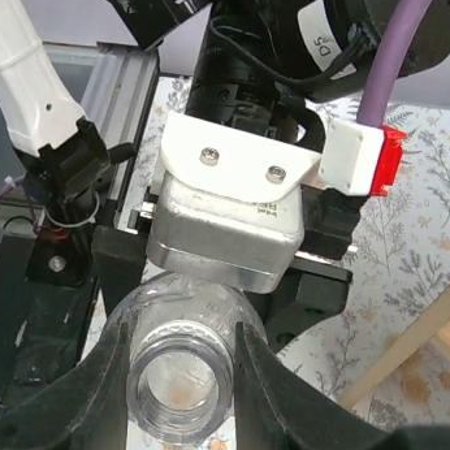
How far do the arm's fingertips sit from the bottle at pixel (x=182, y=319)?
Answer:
From the end effector fingertips to the bottle at pixel (x=182, y=319) it is 1.4 cm.
